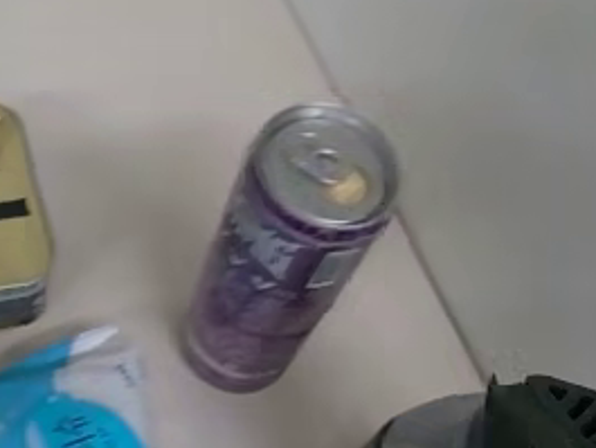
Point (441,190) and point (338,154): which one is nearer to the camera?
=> Point (338,154)
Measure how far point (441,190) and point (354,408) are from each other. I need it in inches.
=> ~5.0 inches
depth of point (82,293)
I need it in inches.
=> ~17.0 inches
